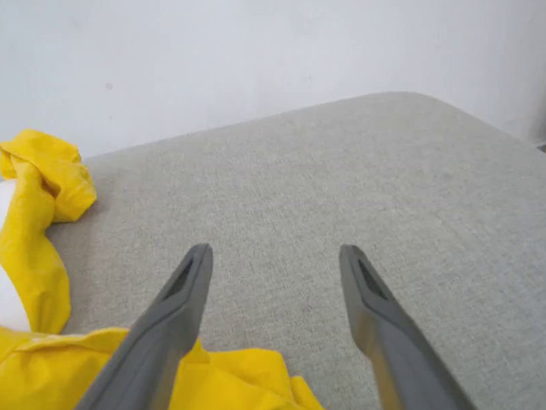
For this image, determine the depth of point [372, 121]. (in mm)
387

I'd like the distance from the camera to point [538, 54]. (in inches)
26.2

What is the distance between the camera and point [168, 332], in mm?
77

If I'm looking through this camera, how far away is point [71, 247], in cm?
25.5

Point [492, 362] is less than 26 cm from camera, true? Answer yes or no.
Yes

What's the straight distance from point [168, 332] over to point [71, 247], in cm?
22.1

